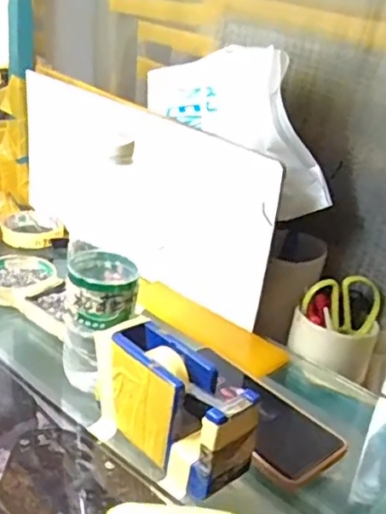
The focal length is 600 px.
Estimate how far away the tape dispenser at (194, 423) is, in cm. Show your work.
Endpoints: (176, 337), (176, 497)
Actual size ≈ 12.1 cm
Size in pixels = 497 - 337 = 160 px
Depth = focal length * actual size / size in pixels = 600 * 12.1 / 160 = 45.4 cm
